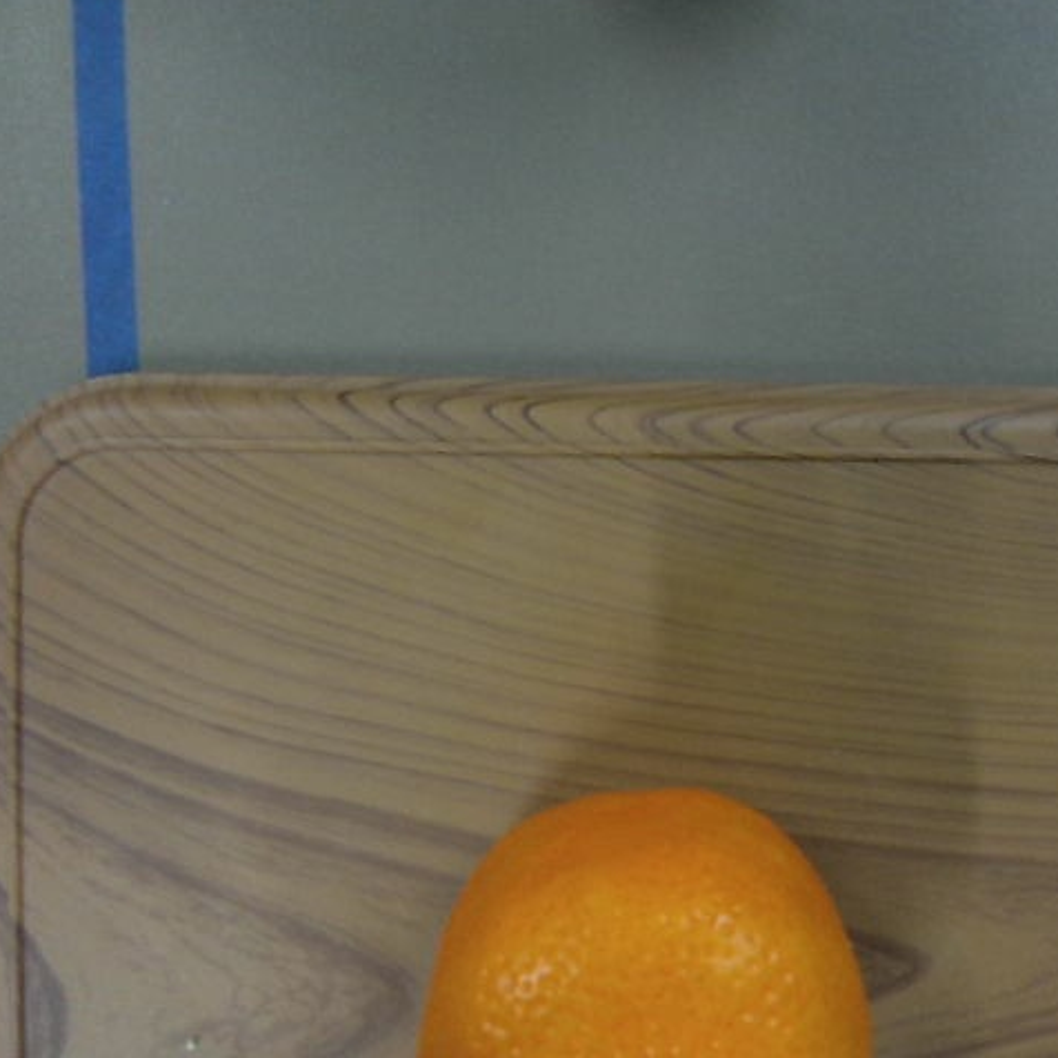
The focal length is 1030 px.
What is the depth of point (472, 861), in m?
0.194
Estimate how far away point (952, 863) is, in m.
0.192
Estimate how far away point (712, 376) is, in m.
0.204
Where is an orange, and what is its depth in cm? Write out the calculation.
Position in the image: (636, 923)
Opposite edges: (447, 923), (841, 923)
Apparent size = 841 - 447 = 394 px
Actual size ≈ 6.1 cm
Depth = focal length * actual size / apparent size = 1030 * 6.1 / 394 = 15.9 cm
